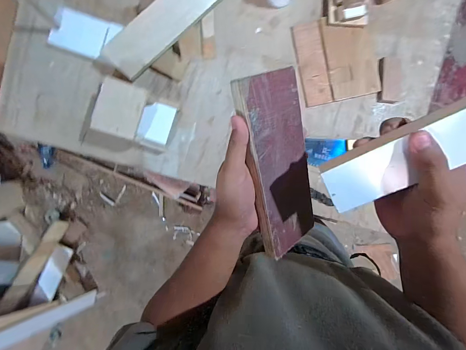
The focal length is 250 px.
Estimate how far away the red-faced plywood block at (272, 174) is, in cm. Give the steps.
Edges: (261, 73), (296, 242)
True size ≈ 20.7 cm
Size in pixels = √((296 − 261)² + (242 − 73)²) = 173 px
Distance = focal length × true size / size in pixels = 250 × 20.7 / 173 = 29.9 cm
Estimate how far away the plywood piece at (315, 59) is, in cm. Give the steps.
Edges: (304, 23), (319, 104)
True size ≈ 22.4 cm
Size in pixels = √((319 − 304)² + (104 − 23)²) = 82 px
Distance = focal length × true size / size in pixels = 250 × 22.4 / 82 = 68.3 cm
